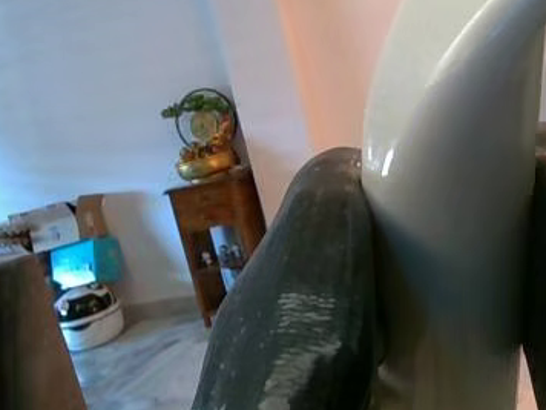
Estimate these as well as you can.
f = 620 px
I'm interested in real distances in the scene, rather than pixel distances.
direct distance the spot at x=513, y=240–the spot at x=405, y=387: 3 cm
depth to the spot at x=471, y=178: 7 cm
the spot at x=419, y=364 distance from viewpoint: 8 cm
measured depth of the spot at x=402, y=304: 8 cm
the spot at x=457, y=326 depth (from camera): 8 cm
